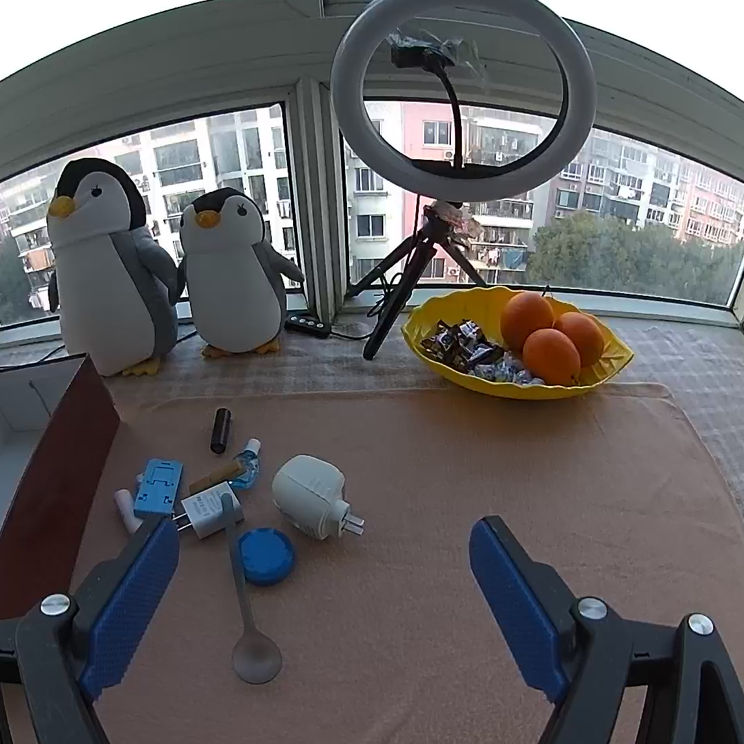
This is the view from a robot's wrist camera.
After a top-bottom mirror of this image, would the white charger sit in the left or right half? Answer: left
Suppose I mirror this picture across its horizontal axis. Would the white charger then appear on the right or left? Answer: left
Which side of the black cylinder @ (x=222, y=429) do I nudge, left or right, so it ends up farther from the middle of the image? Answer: right
